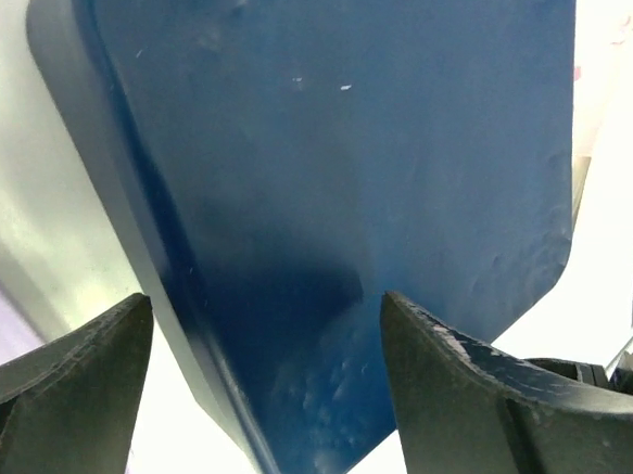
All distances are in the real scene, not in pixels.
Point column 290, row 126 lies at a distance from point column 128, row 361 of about 7 centimeters.
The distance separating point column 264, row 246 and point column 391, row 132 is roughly 5 centimeters.
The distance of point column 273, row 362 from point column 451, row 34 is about 11 centimeters.
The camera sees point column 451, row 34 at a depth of 14 centimeters.
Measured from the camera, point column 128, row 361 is 12 centimeters away.
